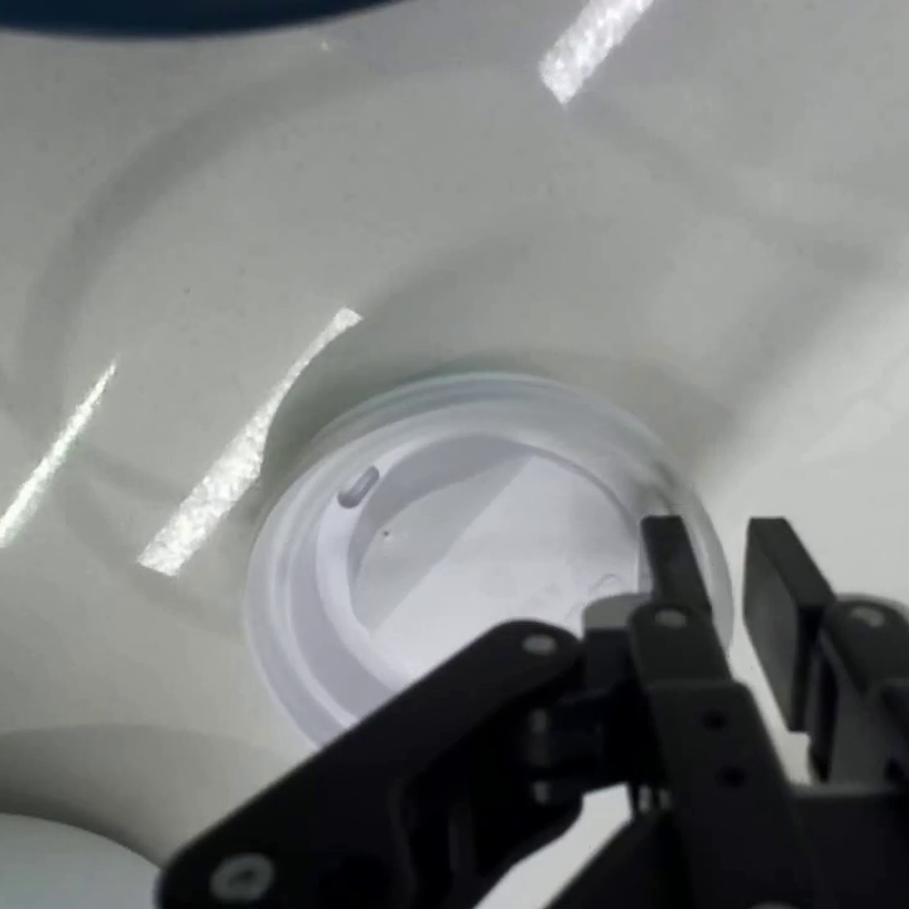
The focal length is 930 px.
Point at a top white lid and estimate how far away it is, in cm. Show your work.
Position in the image: (336, 557)
Opposite edges: (247, 599), (665, 473)
Size in the image = √((665 - 247)² + (599 - 473)²) = 437 px
Actual size ≈ 9.3 cm
Distance = focal length × actual size / size in the image = 930 × 9.3 / 437 = 19.8 cm
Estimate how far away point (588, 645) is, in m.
0.129
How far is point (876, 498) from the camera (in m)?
0.230
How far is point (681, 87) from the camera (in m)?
0.169
